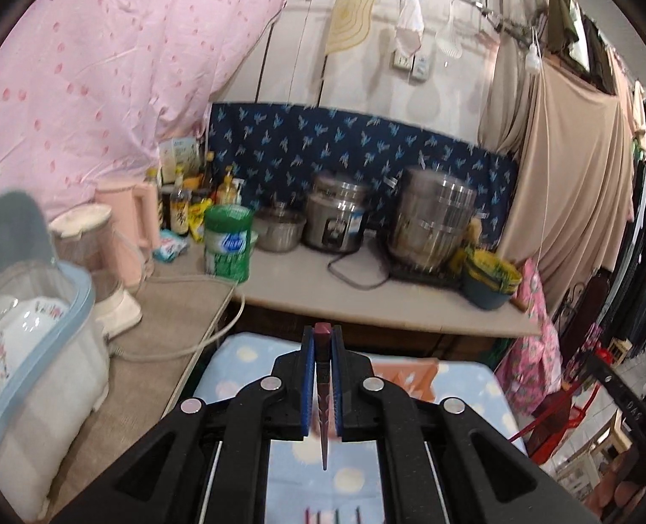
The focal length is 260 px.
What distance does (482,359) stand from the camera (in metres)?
0.908

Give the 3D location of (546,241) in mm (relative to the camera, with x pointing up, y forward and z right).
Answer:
(106, 955, 1130)

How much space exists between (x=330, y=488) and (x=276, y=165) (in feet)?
3.689

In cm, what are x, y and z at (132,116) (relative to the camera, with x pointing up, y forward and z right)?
(40.6, 49.5, -52.9)

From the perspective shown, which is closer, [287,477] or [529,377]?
[287,477]

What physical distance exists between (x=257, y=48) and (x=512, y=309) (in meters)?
1.586

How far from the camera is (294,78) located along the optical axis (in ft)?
3.173

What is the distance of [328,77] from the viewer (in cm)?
96.5

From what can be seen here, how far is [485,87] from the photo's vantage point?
3.017ft

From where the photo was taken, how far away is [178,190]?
0.769 metres

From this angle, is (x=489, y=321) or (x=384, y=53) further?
(x=384, y=53)

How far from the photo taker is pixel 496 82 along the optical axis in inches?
32.90

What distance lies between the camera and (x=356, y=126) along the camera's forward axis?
3.168ft

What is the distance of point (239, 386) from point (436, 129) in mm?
1274

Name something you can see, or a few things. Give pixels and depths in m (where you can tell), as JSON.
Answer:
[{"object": "tablecloth", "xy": [241, 372], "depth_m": 0.469}, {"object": "dark red chopstick", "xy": [323, 418]}, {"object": "pink basket", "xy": [407, 374], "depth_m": 0.385}]

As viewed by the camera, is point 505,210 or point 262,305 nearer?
point 262,305

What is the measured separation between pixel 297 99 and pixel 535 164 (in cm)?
113.1

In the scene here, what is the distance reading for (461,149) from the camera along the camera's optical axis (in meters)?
0.975
